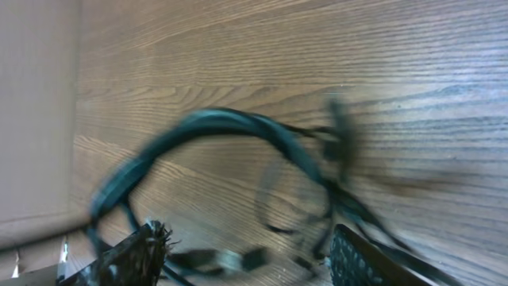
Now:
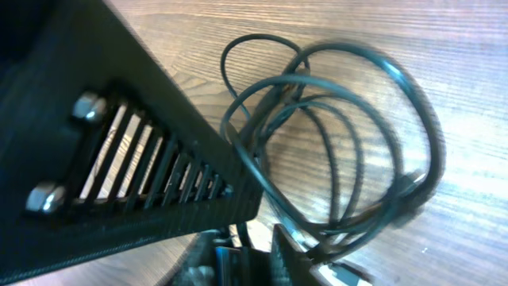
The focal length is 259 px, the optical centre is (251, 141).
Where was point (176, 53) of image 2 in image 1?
[195, 69]
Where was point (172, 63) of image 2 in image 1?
[195, 80]
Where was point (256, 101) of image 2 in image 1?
hidden
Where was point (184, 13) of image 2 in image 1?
[192, 29]
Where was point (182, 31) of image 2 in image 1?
[195, 46]
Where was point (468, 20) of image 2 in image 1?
out of view
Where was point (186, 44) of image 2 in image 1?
[203, 57]
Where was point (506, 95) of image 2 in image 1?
out of view
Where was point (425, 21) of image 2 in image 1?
out of view
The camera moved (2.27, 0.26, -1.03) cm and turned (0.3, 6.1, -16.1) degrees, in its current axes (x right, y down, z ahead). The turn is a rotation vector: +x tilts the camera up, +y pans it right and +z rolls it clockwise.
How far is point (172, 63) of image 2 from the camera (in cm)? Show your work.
In image 1: (195, 80)
Lens distortion: small
Without the rotation = (195, 80) rotated by (-0.3, -6.1, 16.1) degrees = (185, 63)
Parallax in x = 185 - 172 = 13 px
Pixels from centre = 185 - 251 = -66 px
Depth = (focal length × move right - pixels from centre × move ahead) / parallax = (259 × 2.27 - (-66) × (-1.03)) / 13 = (587.93 - 67.98) / 13 = 519.95 / 13 = 40.0 cm
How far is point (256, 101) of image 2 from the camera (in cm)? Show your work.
In image 1: hidden, so can't triangulate
Depth ≈ 29.8 cm
